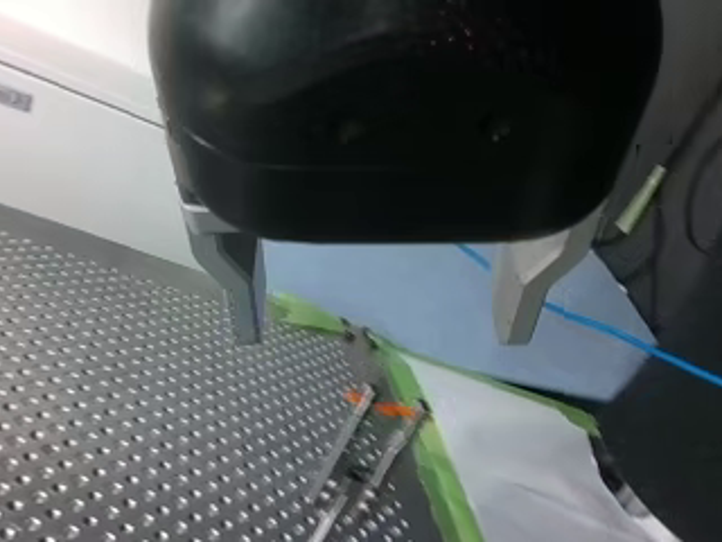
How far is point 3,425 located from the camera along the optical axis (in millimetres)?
403

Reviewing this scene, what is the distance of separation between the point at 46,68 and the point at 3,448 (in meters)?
0.84

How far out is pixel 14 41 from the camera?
1.09 metres

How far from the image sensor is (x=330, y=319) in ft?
2.53

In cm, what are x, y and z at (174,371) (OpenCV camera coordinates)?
(-14.9, 8.0, 53.9)

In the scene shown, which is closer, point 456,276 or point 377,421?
point 377,421

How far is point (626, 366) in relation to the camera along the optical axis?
1.01 metres

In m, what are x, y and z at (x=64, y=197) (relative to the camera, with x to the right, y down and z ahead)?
(-0.496, -0.123, 1.132)

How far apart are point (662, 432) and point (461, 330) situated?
0.27 meters

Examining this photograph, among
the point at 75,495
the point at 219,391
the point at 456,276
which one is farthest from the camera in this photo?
the point at 456,276

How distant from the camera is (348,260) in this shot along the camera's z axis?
3.139 ft

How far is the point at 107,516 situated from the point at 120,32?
1049 millimetres

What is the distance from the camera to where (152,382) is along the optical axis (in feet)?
1.68

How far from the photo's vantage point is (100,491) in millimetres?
390

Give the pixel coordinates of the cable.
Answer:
(680, 364)

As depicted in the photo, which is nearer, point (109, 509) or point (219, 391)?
point (109, 509)

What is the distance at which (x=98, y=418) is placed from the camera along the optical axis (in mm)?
448

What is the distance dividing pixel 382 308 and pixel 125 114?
547 millimetres
